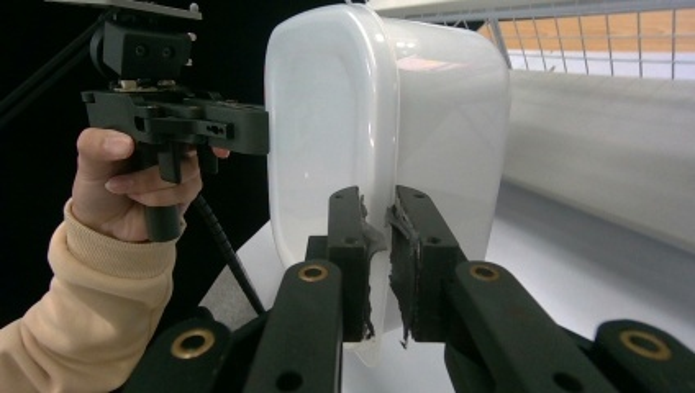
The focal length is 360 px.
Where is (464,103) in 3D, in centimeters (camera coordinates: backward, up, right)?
(-13.4, 3.5, 4.4)

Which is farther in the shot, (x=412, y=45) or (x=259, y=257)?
(x=259, y=257)

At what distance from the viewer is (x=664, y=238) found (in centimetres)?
25.4

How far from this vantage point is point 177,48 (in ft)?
0.82

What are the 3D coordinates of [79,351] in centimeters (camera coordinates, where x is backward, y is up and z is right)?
(-30.8, -13.5, -23.3)

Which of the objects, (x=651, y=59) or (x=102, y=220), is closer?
(x=102, y=220)

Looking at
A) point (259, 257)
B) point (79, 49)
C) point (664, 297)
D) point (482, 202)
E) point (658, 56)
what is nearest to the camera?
point (482, 202)

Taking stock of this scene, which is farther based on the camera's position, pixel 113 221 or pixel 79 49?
pixel 79 49

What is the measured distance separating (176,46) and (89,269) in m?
0.19

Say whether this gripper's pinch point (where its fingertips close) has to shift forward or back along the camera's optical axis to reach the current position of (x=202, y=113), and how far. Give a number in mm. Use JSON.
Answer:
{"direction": "forward", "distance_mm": 92}

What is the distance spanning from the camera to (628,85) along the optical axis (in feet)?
1.14

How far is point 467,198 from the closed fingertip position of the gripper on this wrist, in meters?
0.06

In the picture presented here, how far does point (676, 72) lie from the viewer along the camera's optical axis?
1.071 feet

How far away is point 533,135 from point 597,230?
124 mm

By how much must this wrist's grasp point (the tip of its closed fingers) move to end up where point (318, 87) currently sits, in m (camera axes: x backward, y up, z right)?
(-0.036, 0.052, -0.021)

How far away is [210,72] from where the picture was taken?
105.4 cm

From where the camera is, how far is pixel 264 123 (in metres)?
0.19

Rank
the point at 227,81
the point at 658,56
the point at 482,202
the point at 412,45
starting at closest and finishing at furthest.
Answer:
the point at 412,45 → the point at 482,202 → the point at 658,56 → the point at 227,81

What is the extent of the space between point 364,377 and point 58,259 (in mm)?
278

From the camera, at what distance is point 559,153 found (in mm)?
343

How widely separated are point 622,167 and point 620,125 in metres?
0.05

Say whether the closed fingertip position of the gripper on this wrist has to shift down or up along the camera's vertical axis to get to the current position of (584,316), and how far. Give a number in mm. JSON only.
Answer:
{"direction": "down", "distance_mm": 83}

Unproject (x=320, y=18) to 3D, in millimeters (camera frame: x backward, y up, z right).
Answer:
(-130, 65, -10)

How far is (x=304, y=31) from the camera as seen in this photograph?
0.15 metres

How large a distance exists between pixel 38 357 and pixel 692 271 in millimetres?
518

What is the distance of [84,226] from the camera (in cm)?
27.9

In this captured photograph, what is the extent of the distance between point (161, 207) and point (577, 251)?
333 millimetres
